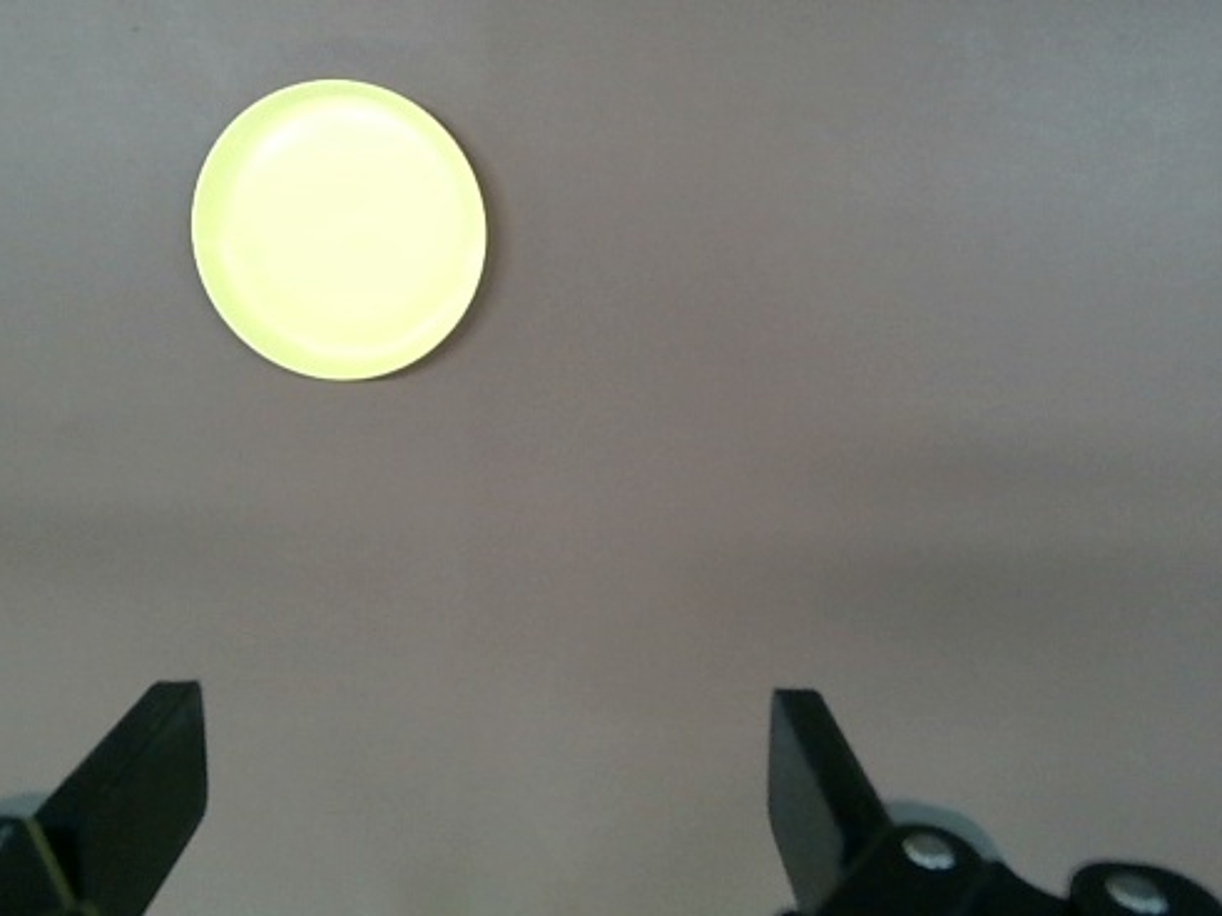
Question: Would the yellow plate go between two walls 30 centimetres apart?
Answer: Yes.

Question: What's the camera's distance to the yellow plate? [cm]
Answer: 60.9

